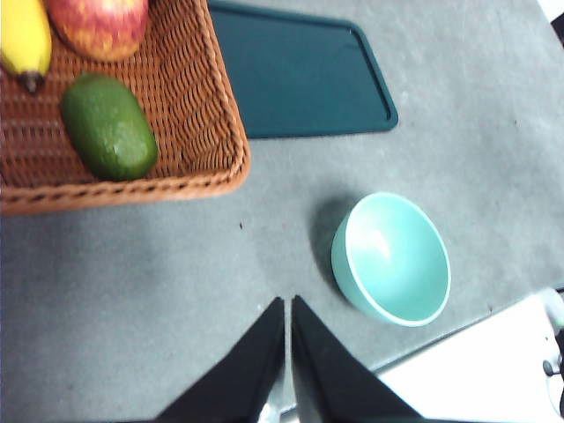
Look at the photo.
Q1. Find the left/right offset of the brown woven wicker basket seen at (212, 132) relative to the tips of the gripper. In centimeters, please.
A1. left by 6.2

Q2. how much do we translate the arm in the plane at right angles to the fingers to target the dark teal flat tray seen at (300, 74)
In centimeters, please.
A2. right by 1.2 and up by 5.8

Q3. What's the distance from the claw tips to the yellow banana in centimeters?
A3. 27.0

Q4. Straight-line distance, gripper fingertips to the red-and-yellow apple in centimeters?
A4. 26.7

